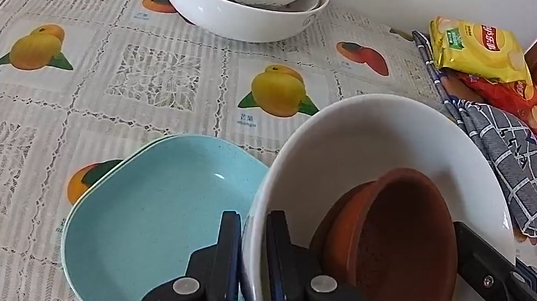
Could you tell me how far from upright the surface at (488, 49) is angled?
58 degrees.
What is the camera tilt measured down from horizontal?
52 degrees.
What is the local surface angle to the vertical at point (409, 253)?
51 degrees.
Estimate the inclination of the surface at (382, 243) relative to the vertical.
59 degrees.
